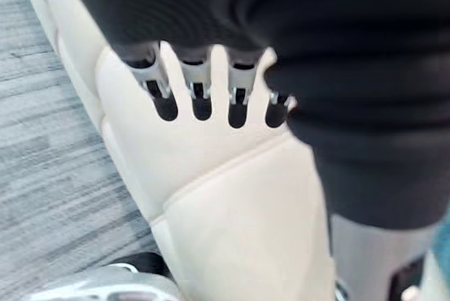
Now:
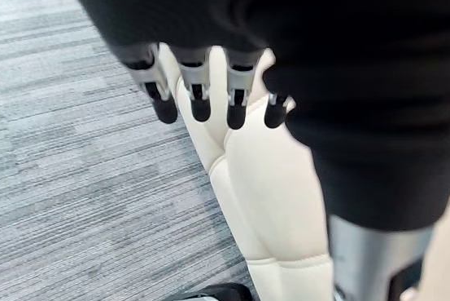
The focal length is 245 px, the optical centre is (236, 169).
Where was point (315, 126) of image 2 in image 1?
on the gripper
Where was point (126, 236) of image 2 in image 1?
[11, 216]
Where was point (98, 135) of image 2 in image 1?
out of view
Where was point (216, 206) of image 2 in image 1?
[121, 179]
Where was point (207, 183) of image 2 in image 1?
[108, 155]
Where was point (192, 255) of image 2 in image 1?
[95, 231]
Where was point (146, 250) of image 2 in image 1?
[38, 230]
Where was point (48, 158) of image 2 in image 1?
out of view
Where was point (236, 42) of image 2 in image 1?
on the gripper
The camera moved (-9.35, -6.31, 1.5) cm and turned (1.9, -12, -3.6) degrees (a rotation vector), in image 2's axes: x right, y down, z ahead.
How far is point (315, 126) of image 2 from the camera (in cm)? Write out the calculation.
Same point in image 1: it moves with the camera, so can't triangulate
Depth by eye ≈ 5.2 cm
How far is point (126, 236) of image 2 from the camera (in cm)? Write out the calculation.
Same point in image 1: (11, 216)
Lens distortion: small
With the camera's turn undone = (11, 216) rotated by (-1.9, 12, 3.6) degrees = (88, 206)
Disparity in x = 88 - 126 = -38 px
Pixels from centre = 88 - 236 = -148 px
Depth = (focal length · move right - pixels from centre · move ahead) / disparity = (245 · (-9.35) - (-148) · 1.5) / (-38) = (-2290.75 - (-222)) / (-38) = -2068.75 / (-38) = 54.4 cm
